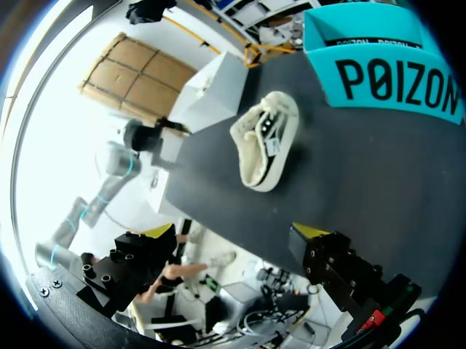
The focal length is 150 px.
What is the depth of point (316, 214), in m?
0.245
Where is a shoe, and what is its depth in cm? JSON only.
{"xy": [266, 138], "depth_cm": 29.3}
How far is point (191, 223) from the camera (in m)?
1.750
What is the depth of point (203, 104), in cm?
50.1
